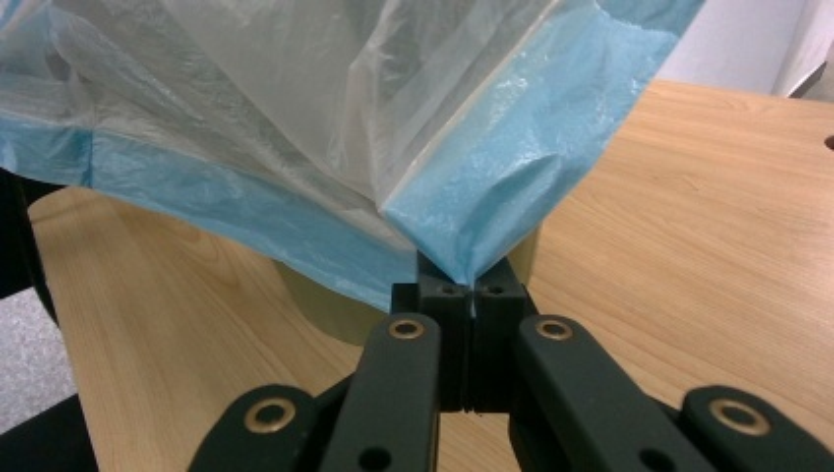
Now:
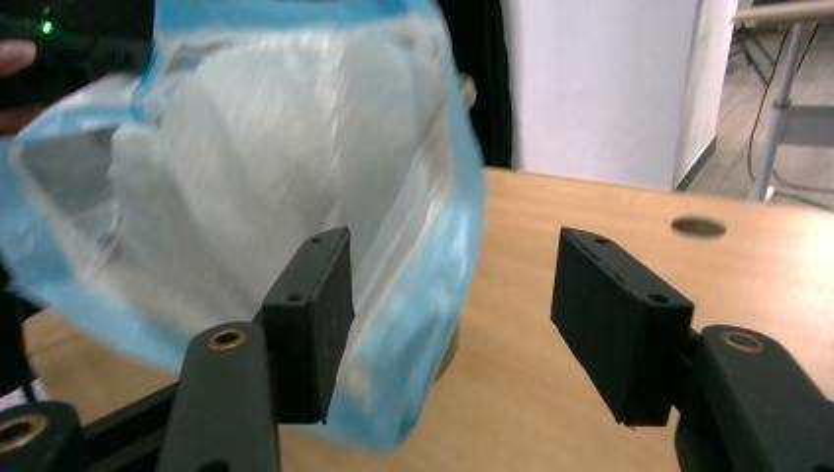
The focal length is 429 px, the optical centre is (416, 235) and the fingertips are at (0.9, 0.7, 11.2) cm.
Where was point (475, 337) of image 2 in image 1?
[555, 260]
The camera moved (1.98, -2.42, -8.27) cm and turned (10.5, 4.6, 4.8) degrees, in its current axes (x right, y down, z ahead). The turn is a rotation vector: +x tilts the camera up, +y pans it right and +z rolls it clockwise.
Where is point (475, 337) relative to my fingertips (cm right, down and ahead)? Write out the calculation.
Match in image 1: (555, 260)
Lens distortion: small
Without the rotation = (555, 260) rotated by (-10.5, -4.6, -4.8) degrees = (526, 329)
Shift in x = 526 - 475 = 51 px
Pixels from centre = 526 - 416 = 110 px
Depth = (focal length · move right - pixels from centre · move ahead) / shift = (429 · 1.98 - 110 · (-8.27)) / 51 = (849.42 - (-909.7)) / 51 = 1759.12 / 51 = 34.5 cm
Right of the camera = (x - centre x) · depth / focal length = (475 - 416) · 34.5 / 429 = 4.7 cm
Down from the camera = (y - centre y) · depth / focal length = (337 - 235) · 34.5 / 429 = 8.2 cm
From the fingertips = (right, down, depth) - fingertips = (4.7, 8.2, 34.5) - (0.9, 0.7, 11.2) = (3.8, 7.5, 23.3) cm
Would the fingertips close on that exact spot? no
